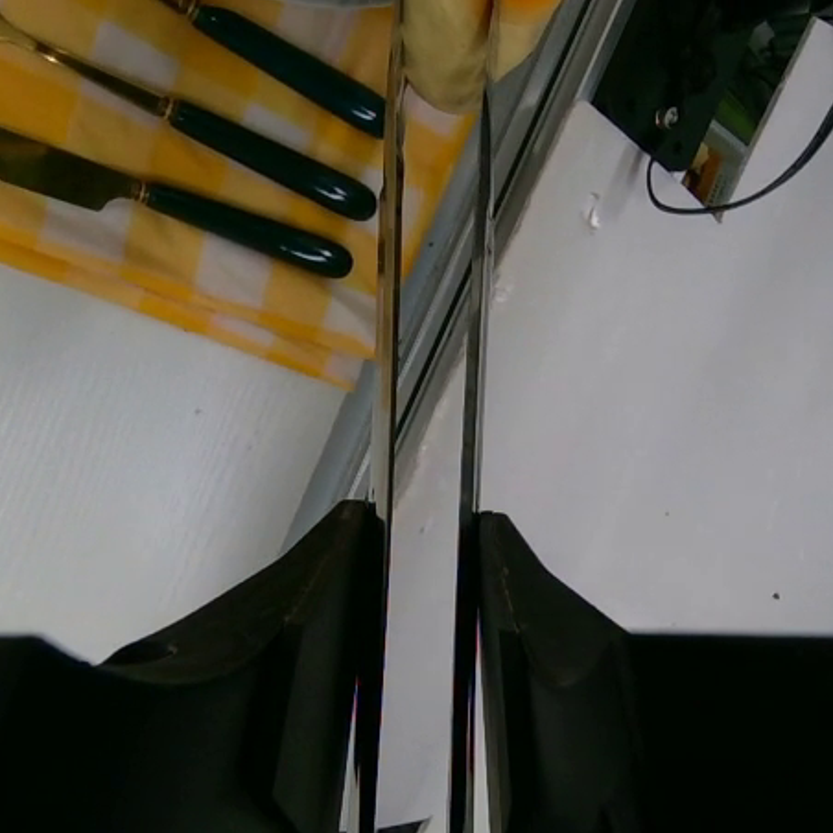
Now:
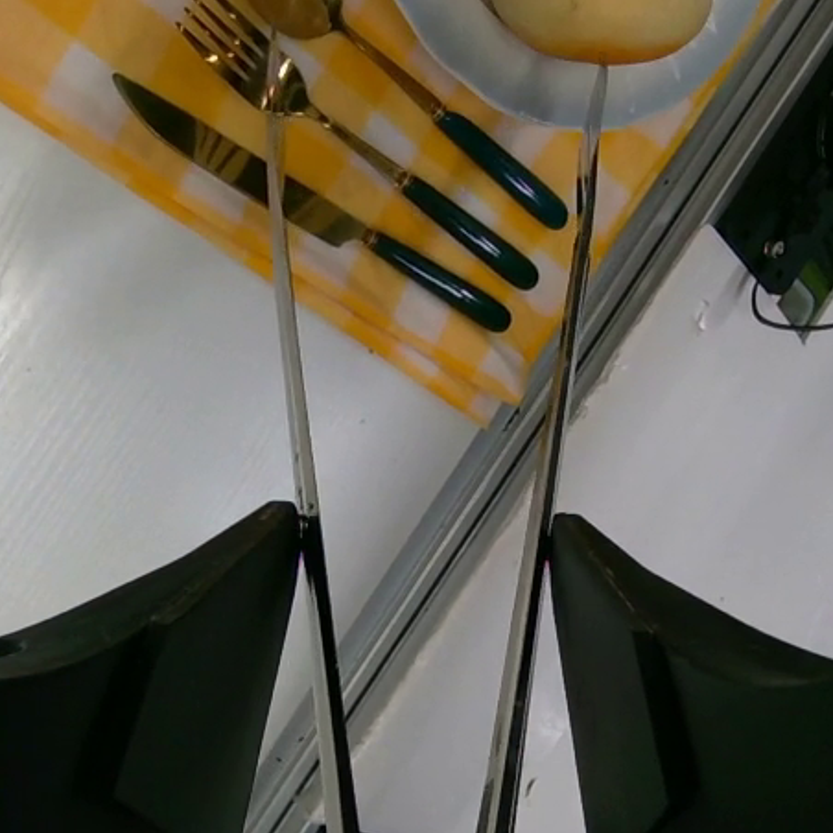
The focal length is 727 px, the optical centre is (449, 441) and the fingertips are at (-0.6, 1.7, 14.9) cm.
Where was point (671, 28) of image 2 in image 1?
out of view
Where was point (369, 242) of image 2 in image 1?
[141, 197]
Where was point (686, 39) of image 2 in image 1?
out of view
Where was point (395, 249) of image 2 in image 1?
[179, 200]
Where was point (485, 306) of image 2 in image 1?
[315, 250]
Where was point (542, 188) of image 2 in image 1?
[358, 89]
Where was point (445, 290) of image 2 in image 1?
[257, 239]
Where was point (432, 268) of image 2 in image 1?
[234, 215]
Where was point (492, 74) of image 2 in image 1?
out of view
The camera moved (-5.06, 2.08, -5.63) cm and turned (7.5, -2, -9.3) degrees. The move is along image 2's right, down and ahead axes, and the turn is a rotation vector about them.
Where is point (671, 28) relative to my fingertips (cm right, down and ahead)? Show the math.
Same point in image 1: out of view, so can't triangulate
Estimated depth ≈ 25.8 cm
Right of the camera ≈ 8.0 cm
Down from the camera ≈ -14.9 cm
Offset = (right, down, depth) - fingertips = (8.0, -14.9, 25.8) - (-0.6, 1.7, 14.9) = (8.6, -16.6, 10.9) cm
Between the fingers? no
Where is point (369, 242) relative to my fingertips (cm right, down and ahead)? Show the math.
Same point in image 1: (141, 197)
Lens distortion: small
With the camera's turn undone = (141, 197) rotated by (-7.5, 2, 9.3) degrees = (215, 259)
Disparity in x = 215 - 369 = -154 px
Pixels from centre = 215 - 449 = -234 px
Depth = (focal length · move right - pixels from centre · move ahead) / disparity = (727 · (-5.06) - (-234) · (-5.63)) / (-154) = (-3678.62 - 1317.42) / (-154) = -4996.04 / (-154) = 32.4 cm
Right of the camera = (x - centre x) · depth / focal length = (369 - 449) · 32.4 / 727 = -3.6 cm
Down from the camera = (y - centre y) · depth / focal length = (242 - 441) · 32.4 / 727 = -8.9 cm
Offset = (right, down, depth) - fingertips = (-3.6, -8.9, 32.4) - (-0.6, 1.7, 14.9) = (-3.0, -10.6, 17.5) cm
Between the fingers? no
